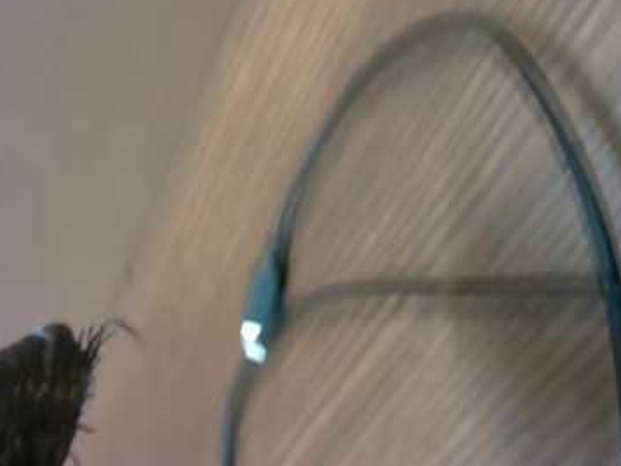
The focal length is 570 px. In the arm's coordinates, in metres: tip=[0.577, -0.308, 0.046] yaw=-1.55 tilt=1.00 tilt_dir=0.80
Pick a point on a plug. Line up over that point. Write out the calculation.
Plug: pixel (258, 319)
Going straight down, the gripper lands at: (553, 334)
Gap right in the picture ≈ -0.126 m
Gap up in the picture ≈ -0.005 m (measured parallel to the ground, though from here the point appears above the landing spot)
Picture right, in the arm's axes = (cos(yaw), sin(yaw)) = (cos(-1.55), sin(-1.55)) = (0.021, -1.000)
Picture up, in the arm's axes = (-sin(yaw), cos(yaw)) = (1.000, 0.021)
Move = gap right × picture right + gap up × picture up = -0.126 × (0.021, -1.000) + (-0.005) × (1.000, 0.021) = (-0.008, 0.126) m
Goal = tip + move = (0.577, -0.308) + (-0.008, 0.126) = (0.569, -0.182) m
Distance to move = √((-0.008)² + 0.126²) = 0.126 m
Lined up before moving (within 0.02 m)? 0.126 ≥ 0.02, so no
